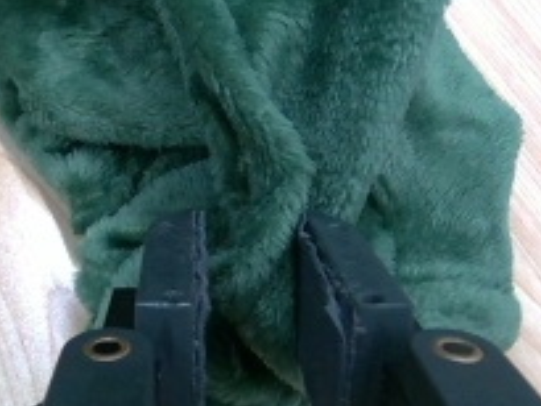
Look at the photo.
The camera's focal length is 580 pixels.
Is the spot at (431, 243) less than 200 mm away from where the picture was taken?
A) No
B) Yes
B
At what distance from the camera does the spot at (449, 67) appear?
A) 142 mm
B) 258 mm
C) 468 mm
A
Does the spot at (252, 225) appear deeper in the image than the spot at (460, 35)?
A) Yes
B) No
B
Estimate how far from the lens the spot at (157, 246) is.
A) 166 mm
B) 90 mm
B
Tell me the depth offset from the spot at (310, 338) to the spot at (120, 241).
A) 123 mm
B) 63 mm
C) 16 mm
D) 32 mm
D
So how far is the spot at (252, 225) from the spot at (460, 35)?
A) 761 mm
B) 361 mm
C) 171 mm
C
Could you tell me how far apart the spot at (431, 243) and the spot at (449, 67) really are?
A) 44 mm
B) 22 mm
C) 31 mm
A
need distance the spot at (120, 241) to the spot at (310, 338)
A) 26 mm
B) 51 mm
B
